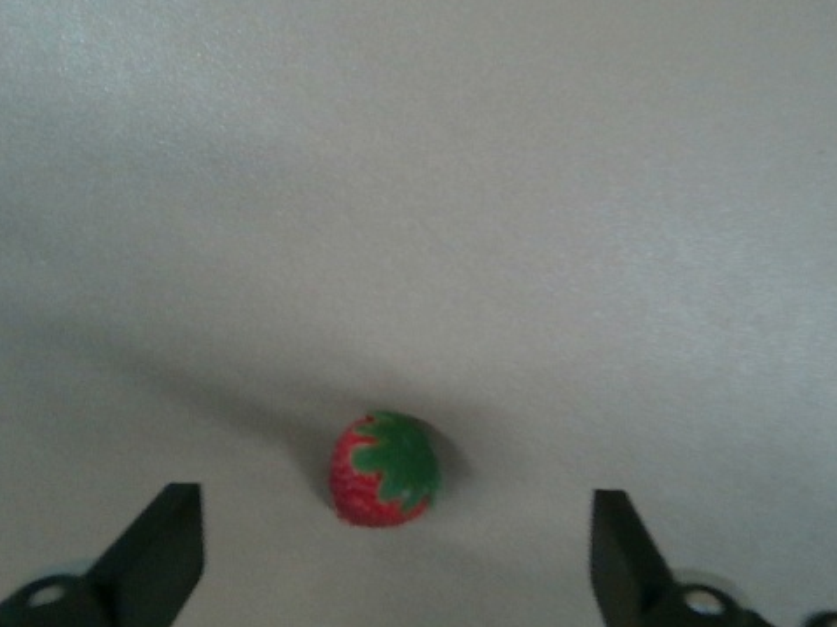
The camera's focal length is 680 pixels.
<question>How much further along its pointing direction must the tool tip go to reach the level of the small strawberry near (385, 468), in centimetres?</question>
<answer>approximately 1.4 centimetres</answer>
